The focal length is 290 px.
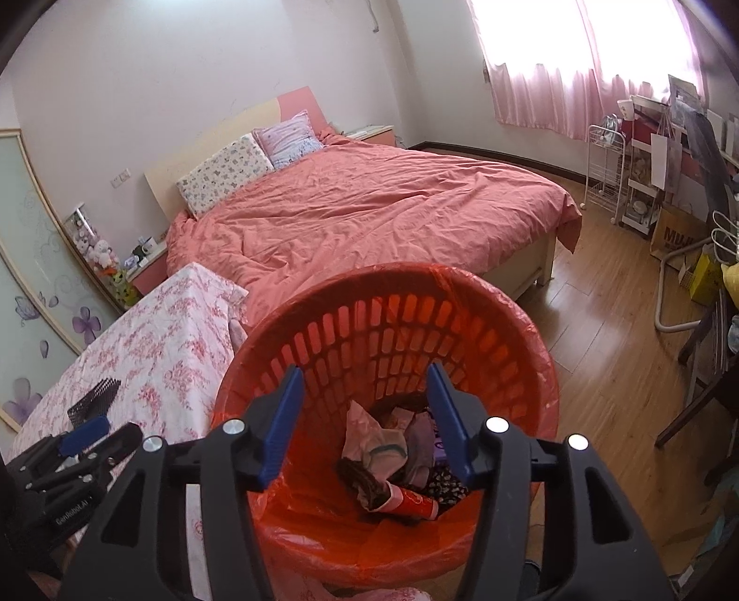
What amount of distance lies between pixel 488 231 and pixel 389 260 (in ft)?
0.905

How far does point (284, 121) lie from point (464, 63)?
163.1cm

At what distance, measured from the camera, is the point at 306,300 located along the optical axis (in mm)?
292

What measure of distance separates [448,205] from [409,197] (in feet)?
0.699

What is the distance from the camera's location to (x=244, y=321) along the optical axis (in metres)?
0.610

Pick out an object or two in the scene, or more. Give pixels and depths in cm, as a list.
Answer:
- orange plastic liner (320, 520): 18.6 cm
- orange basket (461, 296): 24.8 cm

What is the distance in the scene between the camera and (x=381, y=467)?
32.7 cm

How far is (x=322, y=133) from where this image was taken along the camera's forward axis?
204.2 centimetres

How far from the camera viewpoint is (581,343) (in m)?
0.863

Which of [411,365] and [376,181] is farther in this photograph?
[376,181]

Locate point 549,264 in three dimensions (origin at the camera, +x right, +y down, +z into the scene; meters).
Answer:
(0.756, -0.153, 1.033)

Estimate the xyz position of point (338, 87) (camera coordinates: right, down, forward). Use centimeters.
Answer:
(-26.9, -191.1, 206.5)

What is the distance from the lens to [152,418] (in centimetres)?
21.4

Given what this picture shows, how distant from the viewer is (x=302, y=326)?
30.1 centimetres

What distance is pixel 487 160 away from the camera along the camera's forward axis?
2.301 m

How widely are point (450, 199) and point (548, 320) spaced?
620 millimetres

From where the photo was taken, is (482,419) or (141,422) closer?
(482,419)

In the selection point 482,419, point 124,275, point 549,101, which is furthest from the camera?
point 124,275
